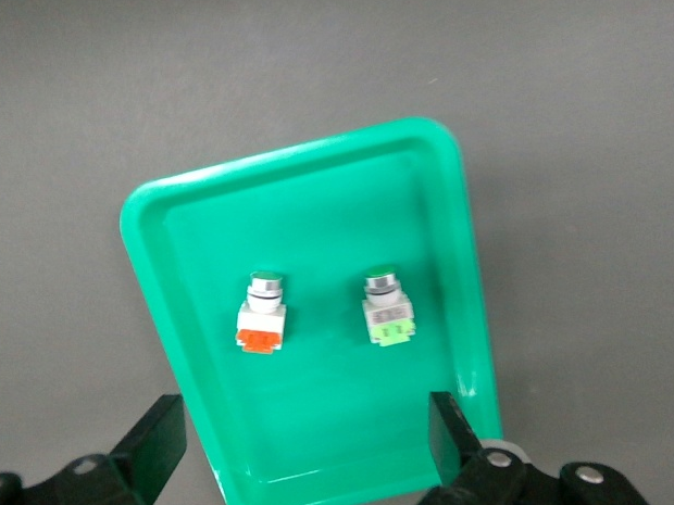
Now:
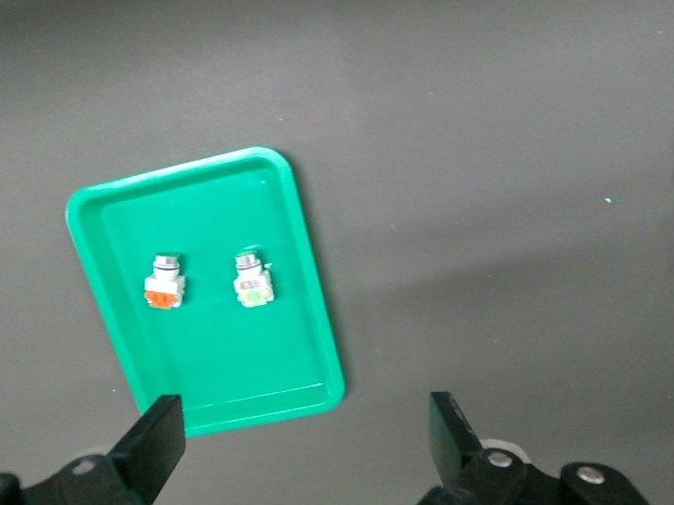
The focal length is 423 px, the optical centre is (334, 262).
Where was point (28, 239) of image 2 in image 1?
[56, 259]
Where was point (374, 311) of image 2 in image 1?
[536, 340]
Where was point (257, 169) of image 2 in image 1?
[396, 153]
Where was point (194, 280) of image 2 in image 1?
[297, 310]
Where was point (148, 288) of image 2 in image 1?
[241, 325]
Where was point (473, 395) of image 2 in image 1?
[649, 441]
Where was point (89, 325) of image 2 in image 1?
[144, 376]
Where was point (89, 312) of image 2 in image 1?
[145, 358]
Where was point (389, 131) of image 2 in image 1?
[580, 98]
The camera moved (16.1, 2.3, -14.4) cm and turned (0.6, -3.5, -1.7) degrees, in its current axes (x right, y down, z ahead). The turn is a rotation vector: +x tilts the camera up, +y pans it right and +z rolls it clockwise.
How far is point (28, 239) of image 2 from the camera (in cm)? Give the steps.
In image 1: (56, 259)
Lens distortion: small
Without the rotation = (56, 259) rotated by (-0.6, 3.5, 1.7) degrees = (92, 256)
Disparity in x = 92 − 28 = 64 px
Pixels from centre = 92 − 334 = -242 px
Depth = (focal length × move right − pixels from centre × move ahead) / disparity = (423 × 16.1 − (-242) × (-14.4)) / 64 = (6810.3 − 3484.8) / 64 = 3325.5 / 64 = 52.0 cm
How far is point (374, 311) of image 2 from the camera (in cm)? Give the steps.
In image 1: (536, 340)
Lens distortion: small
Without the rotation = (536, 340) rotated by (-0.6, 3.5, 1.7) degrees = (567, 354)
Disparity in x = 567 − 374 = 193 px
Pixels from centre = 567 − 334 = 233 px
Depth = (focal length × move right − pixels from centre × move ahead) / disparity = (423 × 16.1 − 233 × (-14.4)) / 193 = (6810.3 − (-3355.2)) / 193 = 10165.5 / 193 = 52.7 cm
